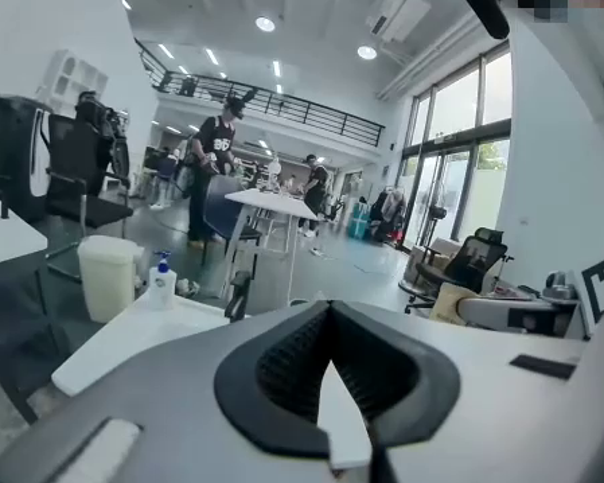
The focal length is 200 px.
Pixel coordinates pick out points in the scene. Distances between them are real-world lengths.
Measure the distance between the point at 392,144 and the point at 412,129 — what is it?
0.707 m

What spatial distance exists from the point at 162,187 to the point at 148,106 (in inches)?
74.74

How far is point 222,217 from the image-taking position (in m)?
1.697

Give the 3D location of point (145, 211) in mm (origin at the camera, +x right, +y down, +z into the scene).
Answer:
(-2288, -345, 2633)

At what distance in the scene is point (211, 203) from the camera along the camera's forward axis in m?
1.626

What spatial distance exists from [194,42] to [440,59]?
7.630 m

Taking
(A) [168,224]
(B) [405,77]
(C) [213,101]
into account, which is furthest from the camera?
(C) [213,101]

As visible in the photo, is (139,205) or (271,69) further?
(271,69)

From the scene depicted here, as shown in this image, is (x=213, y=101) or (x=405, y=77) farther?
(x=213, y=101)

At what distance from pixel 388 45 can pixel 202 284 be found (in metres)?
6.402

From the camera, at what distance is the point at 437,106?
11.391 ft

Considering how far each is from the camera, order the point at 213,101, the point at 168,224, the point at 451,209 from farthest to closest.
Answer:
the point at 213,101, the point at 451,209, the point at 168,224

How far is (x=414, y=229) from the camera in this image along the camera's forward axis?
407.9cm

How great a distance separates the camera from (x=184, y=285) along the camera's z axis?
1.336 m

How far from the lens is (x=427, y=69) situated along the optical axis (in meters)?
3.201

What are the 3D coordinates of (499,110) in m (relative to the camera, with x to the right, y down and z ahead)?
(3.138, -1.949, 1.926)

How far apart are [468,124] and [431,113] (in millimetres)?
1407

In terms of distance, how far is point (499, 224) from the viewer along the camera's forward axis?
6.120ft

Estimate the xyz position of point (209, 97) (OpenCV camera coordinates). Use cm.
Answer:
(-314.4, -448.2, 533.6)

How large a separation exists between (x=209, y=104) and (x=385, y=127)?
5609 millimetres

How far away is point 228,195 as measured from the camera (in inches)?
48.55

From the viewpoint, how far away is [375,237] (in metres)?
4.864

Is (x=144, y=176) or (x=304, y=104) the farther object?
(x=304, y=104)
